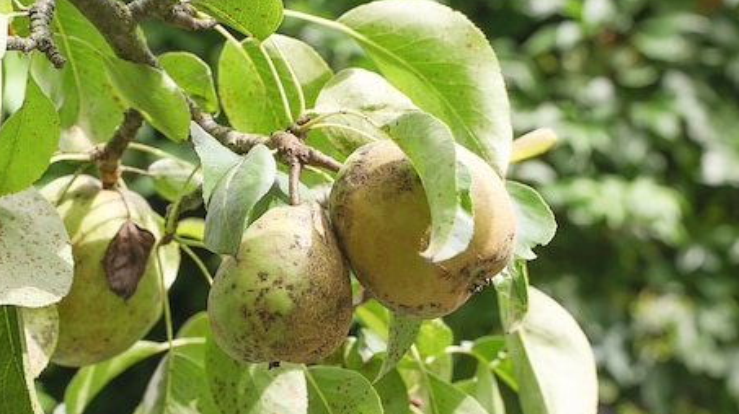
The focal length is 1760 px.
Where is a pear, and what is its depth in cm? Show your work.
Pixel: (93, 261)
Endpoints: (95, 178), (105, 359)
Apparent size = sqrt((105 - 95)^2 + (359 - 178)^2) = 181 px
True size ≈ 7.6 cm
Depth = focal length * true size / apparent size = 1760 * 7.6 / 181 = 73.9 cm
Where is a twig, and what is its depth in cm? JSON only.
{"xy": [41, 23], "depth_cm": 65.8}
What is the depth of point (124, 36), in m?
0.70
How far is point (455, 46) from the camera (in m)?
0.73
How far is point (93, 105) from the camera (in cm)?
79.5
